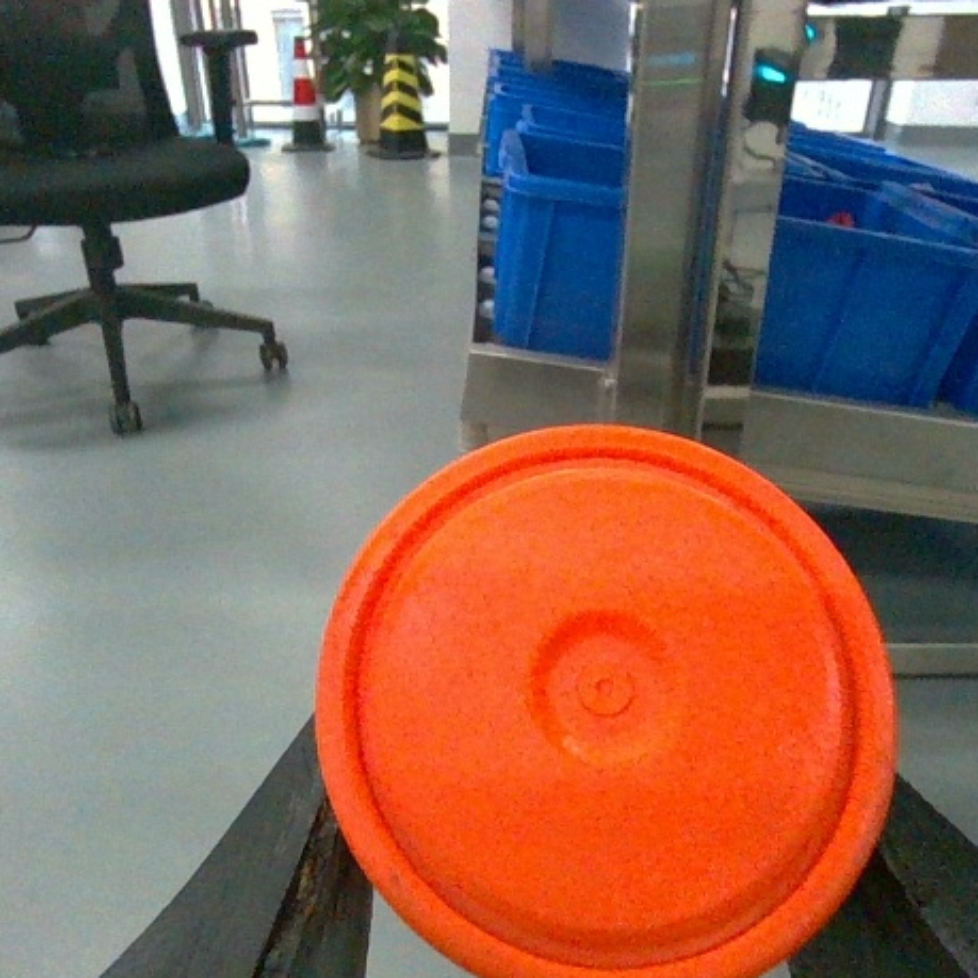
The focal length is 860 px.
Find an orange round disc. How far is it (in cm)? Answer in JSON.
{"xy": [608, 689], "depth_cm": 6.9}
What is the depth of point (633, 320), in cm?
71.4
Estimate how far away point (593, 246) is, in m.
0.78
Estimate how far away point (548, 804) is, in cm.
6.7
